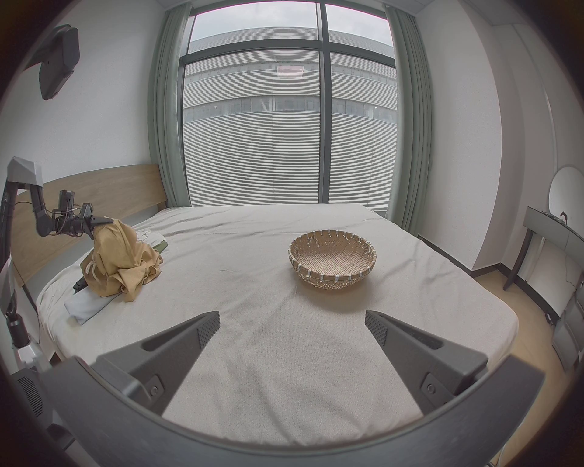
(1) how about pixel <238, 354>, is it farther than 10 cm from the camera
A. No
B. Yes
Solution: B.
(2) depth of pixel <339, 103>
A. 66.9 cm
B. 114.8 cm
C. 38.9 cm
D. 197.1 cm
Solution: B.
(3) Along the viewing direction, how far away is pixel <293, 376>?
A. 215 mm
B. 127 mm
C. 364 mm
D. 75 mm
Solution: A.
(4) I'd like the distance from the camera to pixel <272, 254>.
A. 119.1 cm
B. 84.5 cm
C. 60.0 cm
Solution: C.
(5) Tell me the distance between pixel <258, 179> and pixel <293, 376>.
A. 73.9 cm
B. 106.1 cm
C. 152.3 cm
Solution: C.
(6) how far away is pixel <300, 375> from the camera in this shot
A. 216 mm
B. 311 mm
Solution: A.
